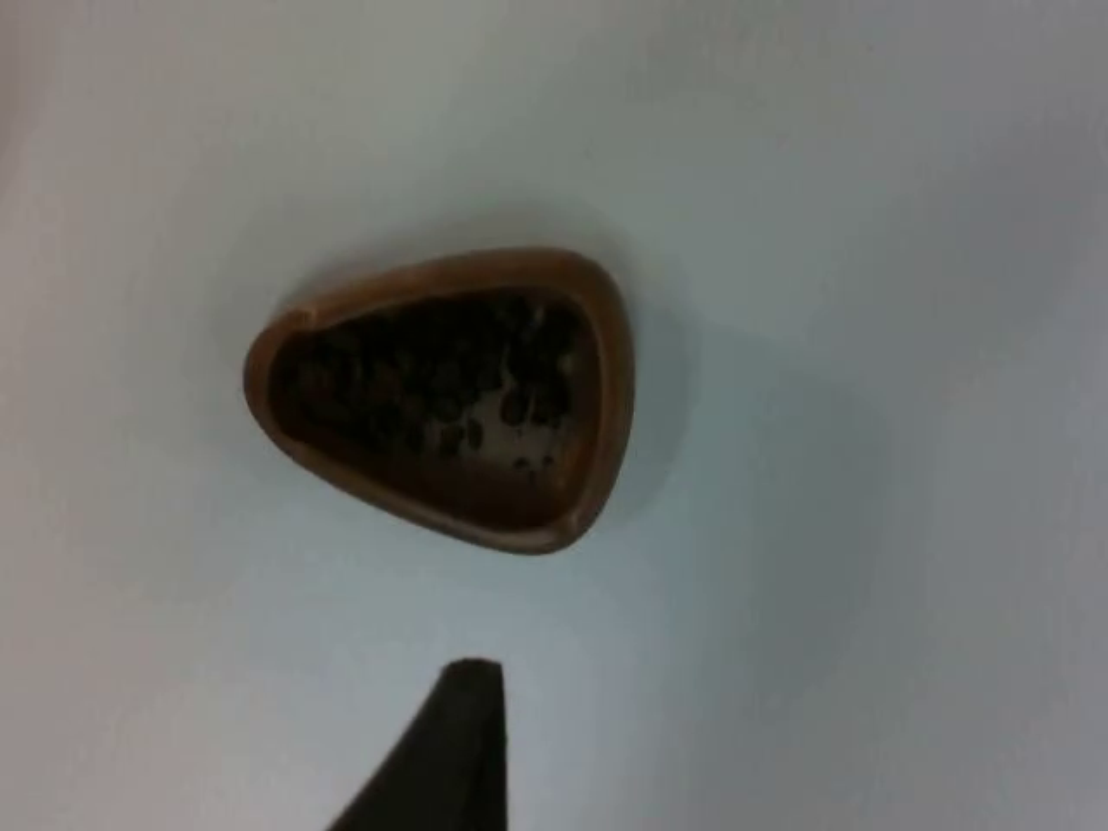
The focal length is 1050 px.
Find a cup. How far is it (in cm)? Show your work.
Position in the image: (615, 390)
Endpoints: (248, 400), (632, 400)
Size in pixels = 632 − 248 = 384 px
Actual size ≈ 9.4 cm
Depth = focal length × actual size / size in pixels = 1050 × 9.4 / 384 = 25.7 cm
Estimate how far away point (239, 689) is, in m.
0.289
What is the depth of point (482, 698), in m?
0.107
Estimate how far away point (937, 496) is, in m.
0.282
